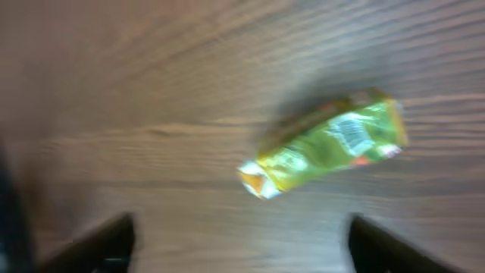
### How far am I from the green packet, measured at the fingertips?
11.4 centimetres

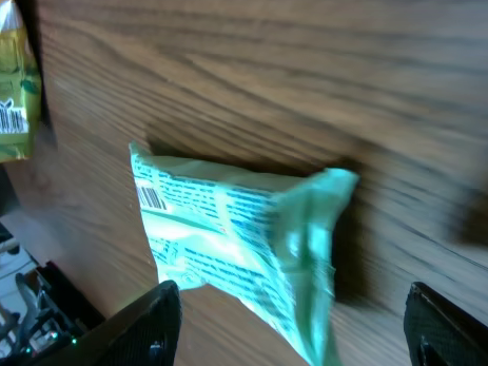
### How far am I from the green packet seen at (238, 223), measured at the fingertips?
4.0 centimetres

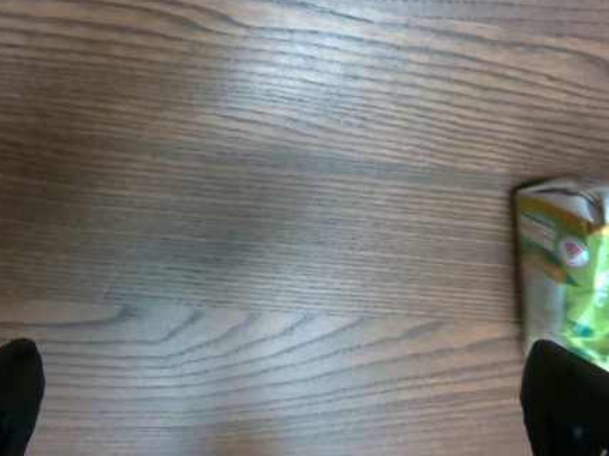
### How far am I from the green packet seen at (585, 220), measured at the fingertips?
20.0 centimetres

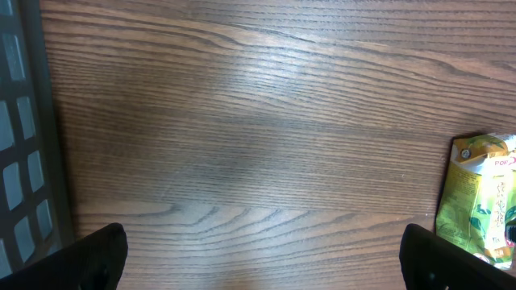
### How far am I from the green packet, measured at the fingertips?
26.7 centimetres

